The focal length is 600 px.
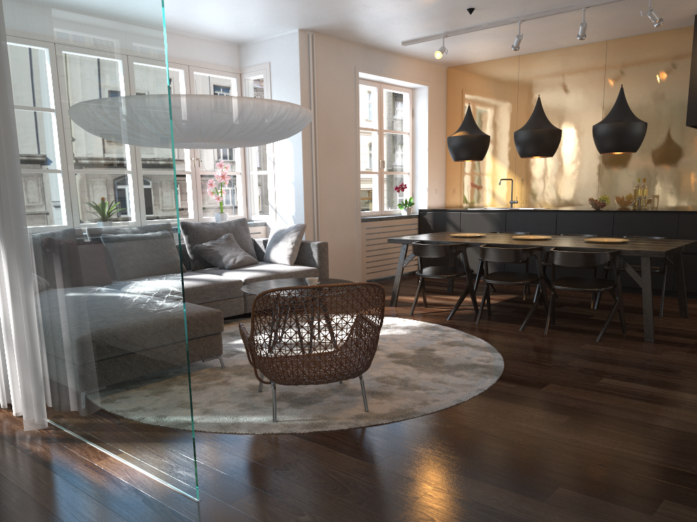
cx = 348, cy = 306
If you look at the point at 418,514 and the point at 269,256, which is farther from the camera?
the point at 269,256

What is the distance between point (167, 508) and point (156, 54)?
1.61 meters

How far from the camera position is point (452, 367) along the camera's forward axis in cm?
391

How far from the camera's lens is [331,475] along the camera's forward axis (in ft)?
8.09

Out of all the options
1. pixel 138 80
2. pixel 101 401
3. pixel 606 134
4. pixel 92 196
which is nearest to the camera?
pixel 138 80

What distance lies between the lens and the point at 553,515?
2.13 meters

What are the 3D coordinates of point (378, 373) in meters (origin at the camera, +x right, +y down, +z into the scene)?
(0.19, 0.43, 3.80)

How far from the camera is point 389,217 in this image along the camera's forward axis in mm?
7666

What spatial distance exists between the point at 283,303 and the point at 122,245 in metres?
1.95

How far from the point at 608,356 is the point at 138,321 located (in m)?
3.15

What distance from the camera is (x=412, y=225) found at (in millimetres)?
8048

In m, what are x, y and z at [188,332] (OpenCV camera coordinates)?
(-0.99, 0.16, 3.70)

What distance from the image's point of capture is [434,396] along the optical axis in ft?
11.0

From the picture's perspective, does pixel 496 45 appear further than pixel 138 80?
Yes

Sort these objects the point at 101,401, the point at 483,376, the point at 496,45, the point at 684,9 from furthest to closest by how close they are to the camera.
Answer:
the point at 496,45, the point at 684,9, the point at 483,376, the point at 101,401

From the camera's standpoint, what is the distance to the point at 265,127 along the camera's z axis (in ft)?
11.3

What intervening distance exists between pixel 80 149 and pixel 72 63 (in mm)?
329

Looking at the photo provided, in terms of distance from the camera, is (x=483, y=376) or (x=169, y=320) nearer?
(x=169, y=320)

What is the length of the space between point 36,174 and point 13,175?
10cm

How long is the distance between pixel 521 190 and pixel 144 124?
651cm

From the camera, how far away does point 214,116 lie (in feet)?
10.5

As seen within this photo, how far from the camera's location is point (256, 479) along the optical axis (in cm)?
244

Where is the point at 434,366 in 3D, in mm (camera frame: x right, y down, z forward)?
(563, 396, 3934)
